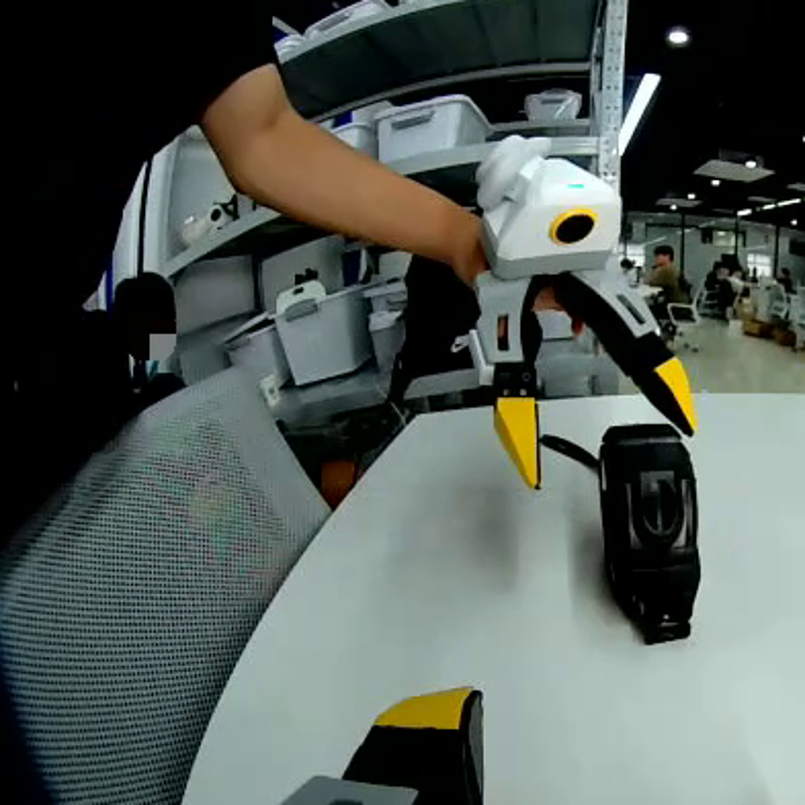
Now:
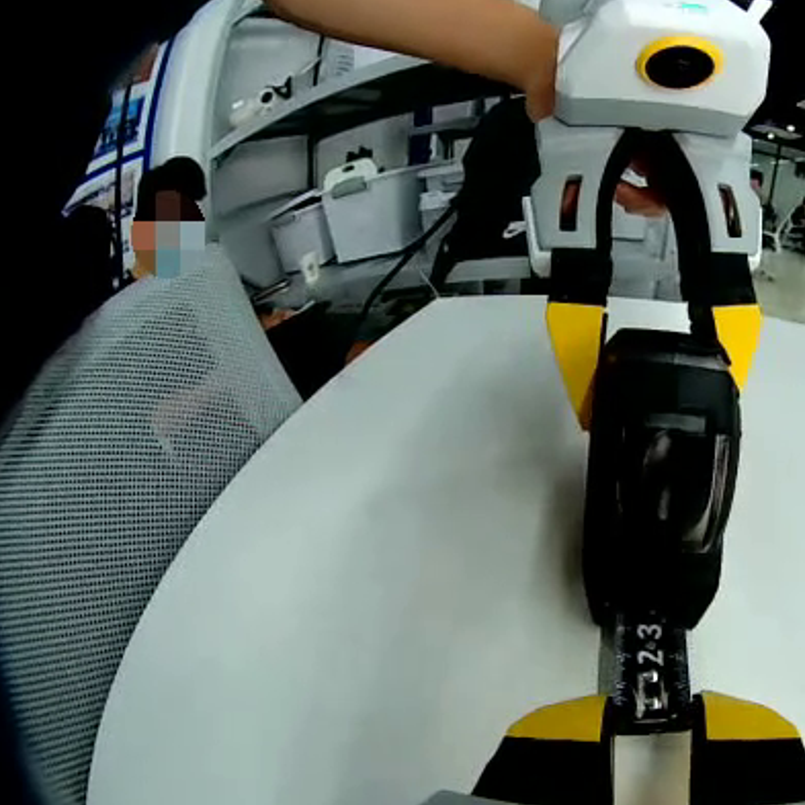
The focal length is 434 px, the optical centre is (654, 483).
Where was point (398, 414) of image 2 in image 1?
[427, 514]
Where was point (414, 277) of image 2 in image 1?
[370, 396]
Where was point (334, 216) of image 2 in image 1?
[288, 338]
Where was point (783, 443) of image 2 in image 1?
[732, 489]
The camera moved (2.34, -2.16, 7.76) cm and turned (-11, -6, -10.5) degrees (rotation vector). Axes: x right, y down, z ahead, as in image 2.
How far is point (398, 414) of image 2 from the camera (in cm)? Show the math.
In image 1: (427, 514)
Lens distortion: too large to triangulate
Depth ≈ 24.3 cm
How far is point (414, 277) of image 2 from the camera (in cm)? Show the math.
In image 1: (370, 396)
Lens distortion: too large to triangulate
Depth ≈ 83.5 cm
